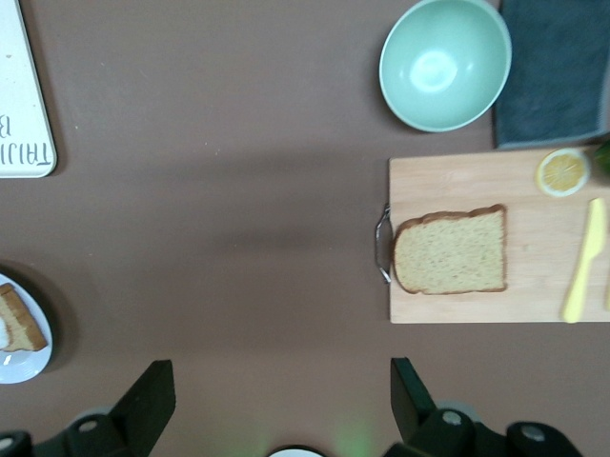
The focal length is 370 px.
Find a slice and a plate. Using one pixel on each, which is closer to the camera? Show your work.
Slice: at (448, 252), depth ≈ 47.6 cm
Plate: at (20, 366), depth ≈ 60.9 cm
Comparison: 47.6 < 60.9
Closer to the camera: slice
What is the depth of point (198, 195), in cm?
51.0
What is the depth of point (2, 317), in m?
0.555
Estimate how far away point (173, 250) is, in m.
0.540
